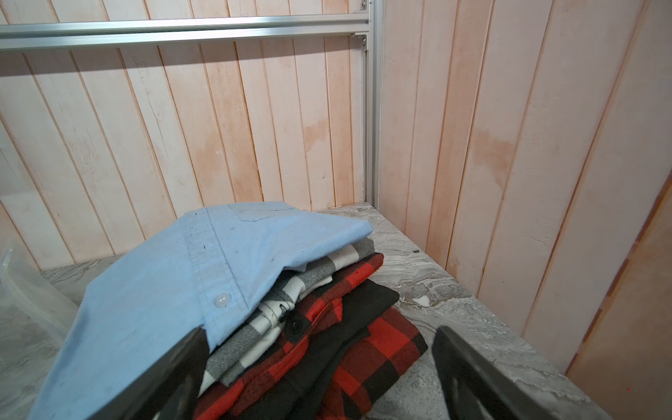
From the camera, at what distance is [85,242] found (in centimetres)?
52.6

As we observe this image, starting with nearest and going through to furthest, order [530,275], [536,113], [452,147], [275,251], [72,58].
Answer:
1. [275,251]
2. [536,113]
3. [530,275]
4. [452,147]
5. [72,58]

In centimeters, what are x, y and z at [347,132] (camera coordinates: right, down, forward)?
(6.0, -17.1, 57.7)

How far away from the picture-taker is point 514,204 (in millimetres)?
300

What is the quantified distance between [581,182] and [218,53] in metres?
0.584

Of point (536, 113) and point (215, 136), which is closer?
point (536, 113)

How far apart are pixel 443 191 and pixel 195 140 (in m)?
0.509

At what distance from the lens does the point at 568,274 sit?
0.257 m

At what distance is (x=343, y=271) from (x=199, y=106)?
448mm

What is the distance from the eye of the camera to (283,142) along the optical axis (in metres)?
0.551

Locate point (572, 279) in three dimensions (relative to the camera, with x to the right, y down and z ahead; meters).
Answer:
(0.273, 0.074, 0.255)

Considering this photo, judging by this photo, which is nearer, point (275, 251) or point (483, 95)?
point (275, 251)

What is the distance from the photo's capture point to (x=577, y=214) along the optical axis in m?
0.241

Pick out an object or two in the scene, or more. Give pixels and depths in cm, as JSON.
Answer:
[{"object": "folded light blue shirt", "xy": [163, 290], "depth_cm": 21.4}]

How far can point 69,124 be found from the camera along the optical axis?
447 millimetres

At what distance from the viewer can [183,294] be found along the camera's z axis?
20.1 centimetres

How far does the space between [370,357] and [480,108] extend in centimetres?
32.5

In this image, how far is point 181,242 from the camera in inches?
10.79
